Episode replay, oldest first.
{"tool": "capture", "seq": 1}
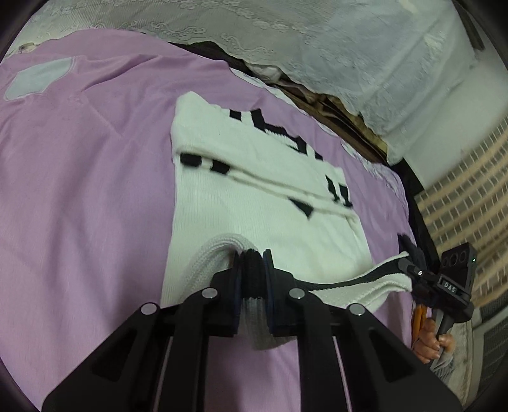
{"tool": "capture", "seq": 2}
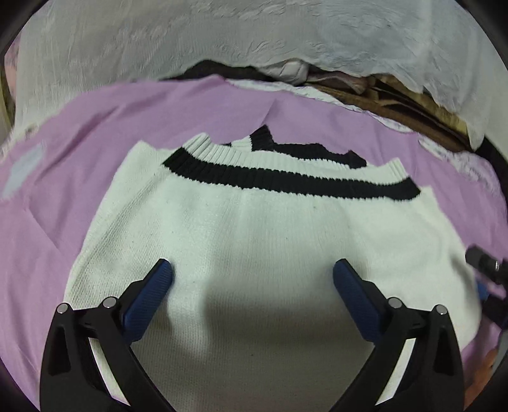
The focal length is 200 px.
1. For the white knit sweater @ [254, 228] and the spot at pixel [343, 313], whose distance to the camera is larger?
white knit sweater @ [254, 228]
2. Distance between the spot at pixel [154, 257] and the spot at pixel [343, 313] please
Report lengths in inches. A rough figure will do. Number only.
5
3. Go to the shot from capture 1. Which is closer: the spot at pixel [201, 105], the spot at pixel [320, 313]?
spot at pixel [320, 313]
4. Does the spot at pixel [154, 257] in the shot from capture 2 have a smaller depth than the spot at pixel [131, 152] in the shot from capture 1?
yes
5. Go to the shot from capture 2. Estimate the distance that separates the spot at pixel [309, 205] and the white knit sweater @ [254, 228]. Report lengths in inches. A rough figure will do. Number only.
2
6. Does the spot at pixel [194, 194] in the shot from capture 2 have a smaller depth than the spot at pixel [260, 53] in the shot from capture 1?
yes
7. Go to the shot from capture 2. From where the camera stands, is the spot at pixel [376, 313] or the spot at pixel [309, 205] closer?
spot at pixel [376, 313]
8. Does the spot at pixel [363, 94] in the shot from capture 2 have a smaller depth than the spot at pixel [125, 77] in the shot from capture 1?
no
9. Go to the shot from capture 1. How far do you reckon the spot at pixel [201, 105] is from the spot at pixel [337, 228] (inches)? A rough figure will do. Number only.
11
